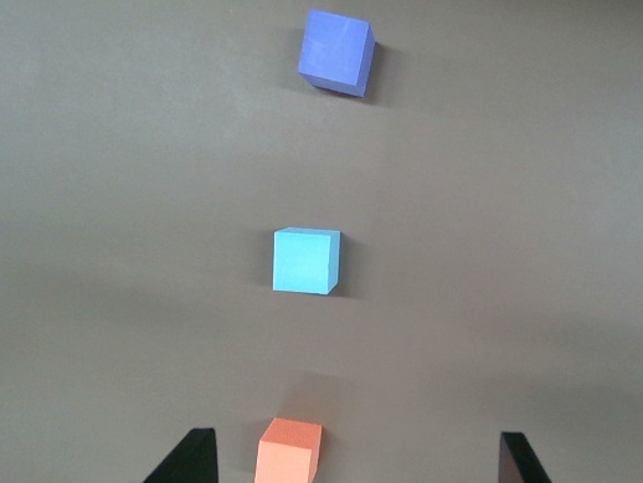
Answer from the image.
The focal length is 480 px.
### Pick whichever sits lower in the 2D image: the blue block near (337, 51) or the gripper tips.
the gripper tips

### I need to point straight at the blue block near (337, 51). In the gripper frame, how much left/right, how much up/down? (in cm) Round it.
left by 4 and up by 23

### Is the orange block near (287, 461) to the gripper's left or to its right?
left

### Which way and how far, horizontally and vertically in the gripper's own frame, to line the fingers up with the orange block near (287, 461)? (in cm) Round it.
left by 11 and down by 20

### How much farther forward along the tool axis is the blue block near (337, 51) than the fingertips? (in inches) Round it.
13

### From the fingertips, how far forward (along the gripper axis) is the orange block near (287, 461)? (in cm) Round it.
35

